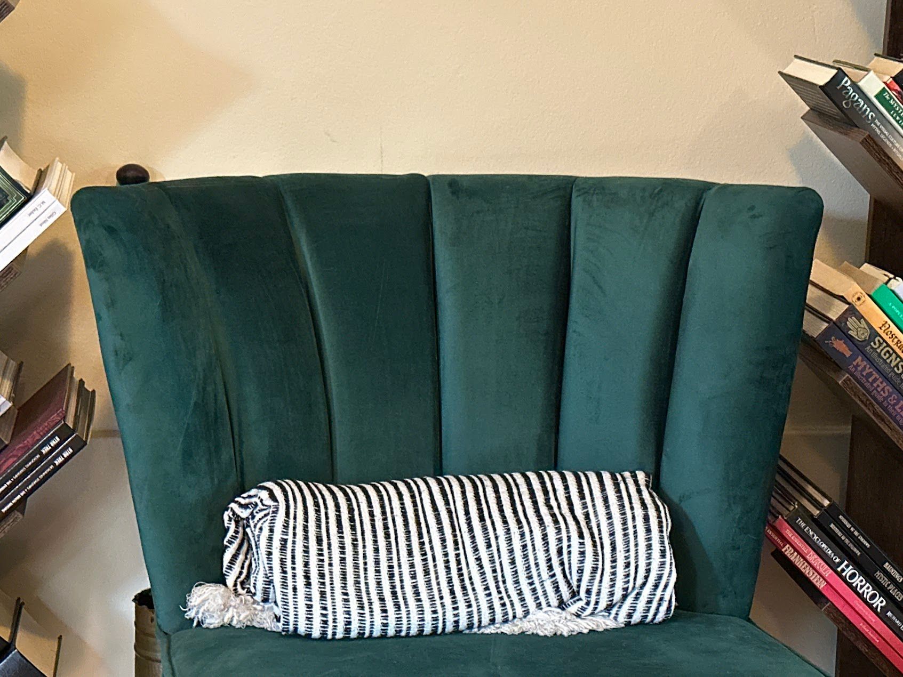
Input: Can you tell me whether the chair backrest or the rolled throw blanket located at (446, 557) is the bigger object? Answer in a sentence.
Output: Out of the chair backrest and the rolled throw blanket located at (446, 557), the one that is bigger in person is the chair backrest.
Input: I'm wondering how far the chair backrest located at (452, 342) is from the rolled throw blanket located at (446, 557). Answer in m. Answer in a sentence.
Output: Between the rolled throw blanket located at (446, 557) and the chair backrest located at (452, 342), the distance is 0.22m.
Input: The rolled throw blanket located at (446, 557) is how far from the camera? Answer in m. Answer in a sentence.
Output: The rolled throw blanket located at (446, 557) is at a depth of 1.25m.
Input: Estimate the camera's range to the chair backrest. Answer in m. Answer in a sentence.
Output: The chair backrest lies at roughly 1.36m from the camera.
